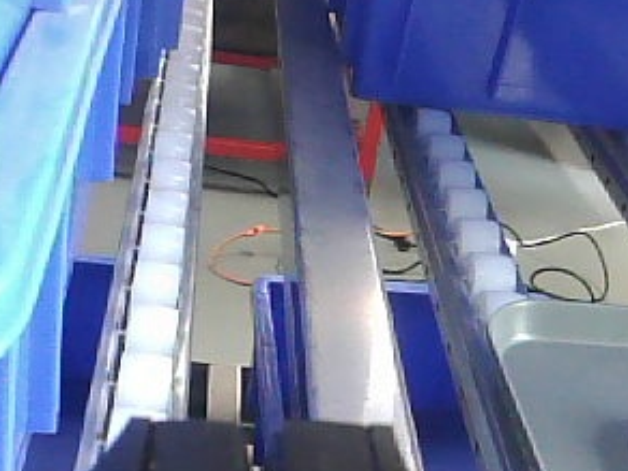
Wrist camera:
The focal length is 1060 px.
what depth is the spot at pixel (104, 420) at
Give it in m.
It's about 0.413 metres away.
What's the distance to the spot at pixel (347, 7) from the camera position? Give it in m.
It's about 0.706 metres away.
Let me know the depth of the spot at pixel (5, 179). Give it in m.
It's 0.221 metres away.
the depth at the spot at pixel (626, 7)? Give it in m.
Roughly 0.660 metres from the viewpoint.
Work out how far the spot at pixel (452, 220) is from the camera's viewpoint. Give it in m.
The depth is 0.605 metres.
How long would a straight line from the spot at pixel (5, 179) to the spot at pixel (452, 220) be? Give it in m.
Roughly 0.409 metres.
